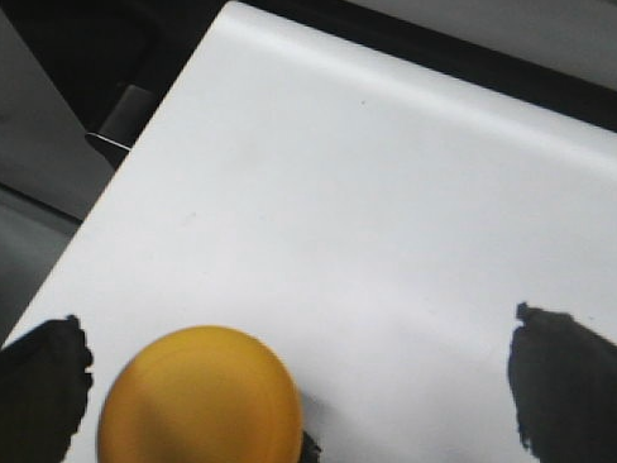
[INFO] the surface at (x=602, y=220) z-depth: 8 inches.
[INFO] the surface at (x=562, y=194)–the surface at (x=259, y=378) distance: 5 inches.
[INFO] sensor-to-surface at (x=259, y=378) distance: 5 inches.
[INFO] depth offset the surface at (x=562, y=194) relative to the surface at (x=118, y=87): -7 inches.
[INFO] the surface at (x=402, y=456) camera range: 7 inches.
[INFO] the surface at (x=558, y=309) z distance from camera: 8 inches.
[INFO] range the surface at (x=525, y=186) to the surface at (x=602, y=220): 1 inch.
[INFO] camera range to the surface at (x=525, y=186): 8 inches.
